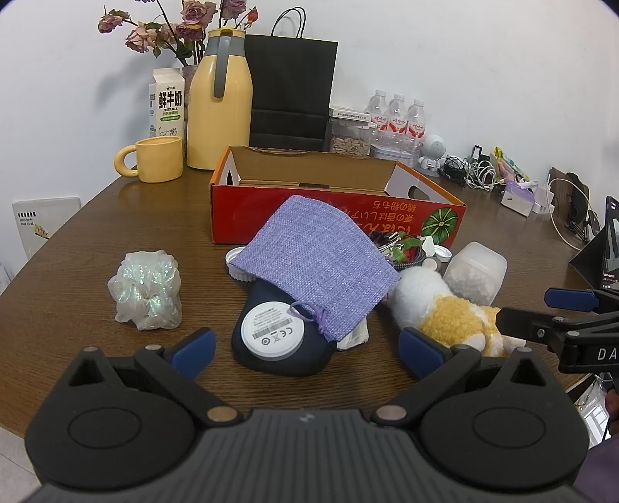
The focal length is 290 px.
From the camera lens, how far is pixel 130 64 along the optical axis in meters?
0.594

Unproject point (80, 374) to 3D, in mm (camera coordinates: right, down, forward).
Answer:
(-73, 37, 65)

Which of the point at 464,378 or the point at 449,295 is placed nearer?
the point at 464,378

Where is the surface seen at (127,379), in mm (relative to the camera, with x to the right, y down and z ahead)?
(-61, 41, 78)

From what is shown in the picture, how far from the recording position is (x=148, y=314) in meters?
0.192

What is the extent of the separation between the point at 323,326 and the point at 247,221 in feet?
0.558

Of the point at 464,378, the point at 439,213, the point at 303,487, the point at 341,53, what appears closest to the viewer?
the point at 303,487

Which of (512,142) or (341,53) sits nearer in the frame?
(341,53)

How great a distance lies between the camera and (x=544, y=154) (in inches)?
35.00

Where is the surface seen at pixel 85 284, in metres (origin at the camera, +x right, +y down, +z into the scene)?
(-0.230, 0.027, 0.234)

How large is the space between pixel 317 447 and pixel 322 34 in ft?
2.941

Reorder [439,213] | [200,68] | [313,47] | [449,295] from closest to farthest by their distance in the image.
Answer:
[449,295]
[439,213]
[200,68]
[313,47]

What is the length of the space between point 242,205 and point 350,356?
0.189m

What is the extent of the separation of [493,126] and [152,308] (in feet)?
3.754

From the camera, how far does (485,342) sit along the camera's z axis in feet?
0.566

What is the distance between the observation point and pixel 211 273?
281 millimetres

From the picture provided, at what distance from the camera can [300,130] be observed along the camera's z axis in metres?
0.684

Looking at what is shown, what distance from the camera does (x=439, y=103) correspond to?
777mm

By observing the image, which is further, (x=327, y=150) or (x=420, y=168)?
(x=420, y=168)

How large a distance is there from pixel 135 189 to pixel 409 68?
2.689 ft

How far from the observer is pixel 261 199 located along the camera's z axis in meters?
0.301

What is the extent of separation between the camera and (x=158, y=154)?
0.464 m

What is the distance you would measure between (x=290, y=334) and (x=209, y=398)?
11.6 centimetres
